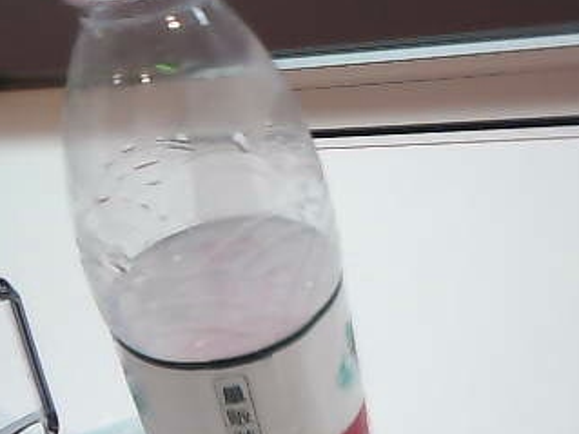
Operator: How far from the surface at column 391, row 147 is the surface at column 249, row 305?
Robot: 0.38 metres
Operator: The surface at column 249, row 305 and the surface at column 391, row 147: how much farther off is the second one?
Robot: 0.36 metres
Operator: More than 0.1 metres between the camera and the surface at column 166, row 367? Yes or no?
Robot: yes
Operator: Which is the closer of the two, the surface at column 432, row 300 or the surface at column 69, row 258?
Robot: the surface at column 432, row 300
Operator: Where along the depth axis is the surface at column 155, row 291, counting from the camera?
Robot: 0.18 metres
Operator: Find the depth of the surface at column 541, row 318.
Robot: 0.38 metres
